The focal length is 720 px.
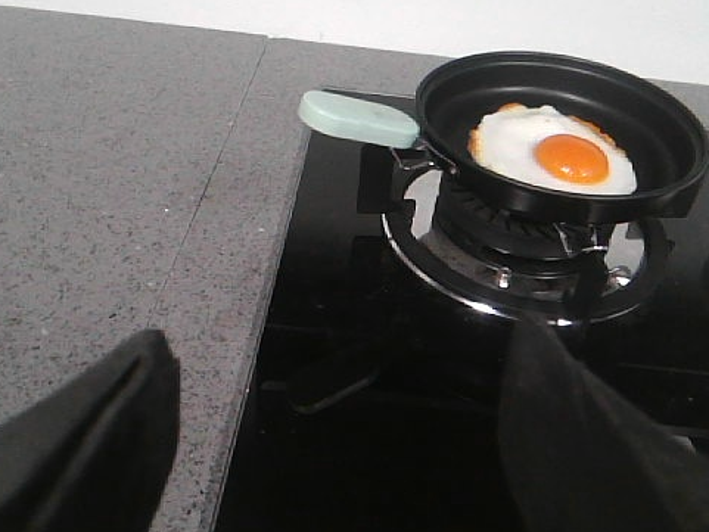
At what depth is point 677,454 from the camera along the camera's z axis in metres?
0.084

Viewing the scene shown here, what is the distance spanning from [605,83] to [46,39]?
0.476 metres

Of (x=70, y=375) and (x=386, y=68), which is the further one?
(x=386, y=68)

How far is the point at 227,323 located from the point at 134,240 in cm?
9.1

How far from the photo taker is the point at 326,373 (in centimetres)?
36.7

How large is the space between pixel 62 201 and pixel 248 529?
0.261 meters

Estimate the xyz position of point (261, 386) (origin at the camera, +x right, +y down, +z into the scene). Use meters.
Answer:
(-0.045, 0.059, 0.357)

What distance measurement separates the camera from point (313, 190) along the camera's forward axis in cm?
48.7

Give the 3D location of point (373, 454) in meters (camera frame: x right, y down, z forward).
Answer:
(0.009, 0.085, 0.333)

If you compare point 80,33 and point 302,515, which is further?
point 80,33

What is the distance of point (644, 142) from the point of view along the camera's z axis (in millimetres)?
431

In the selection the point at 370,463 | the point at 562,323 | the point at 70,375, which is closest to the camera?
the point at 370,463

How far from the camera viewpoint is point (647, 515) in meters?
0.080

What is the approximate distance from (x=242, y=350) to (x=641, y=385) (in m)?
0.207

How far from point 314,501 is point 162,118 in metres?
0.344

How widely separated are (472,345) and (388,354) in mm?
47

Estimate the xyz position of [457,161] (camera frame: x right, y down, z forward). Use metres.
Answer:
(0.053, -0.054, 0.369)

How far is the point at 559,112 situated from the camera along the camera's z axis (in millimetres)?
470

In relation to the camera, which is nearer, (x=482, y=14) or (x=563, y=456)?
(x=563, y=456)

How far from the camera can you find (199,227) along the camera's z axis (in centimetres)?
45.3

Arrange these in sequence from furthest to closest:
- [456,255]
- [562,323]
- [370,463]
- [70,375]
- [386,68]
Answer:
[386,68], [456,255], [562,323], [70,375], [370,463]

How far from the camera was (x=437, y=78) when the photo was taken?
0.446m

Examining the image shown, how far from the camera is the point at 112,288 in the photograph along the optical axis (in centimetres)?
40.6
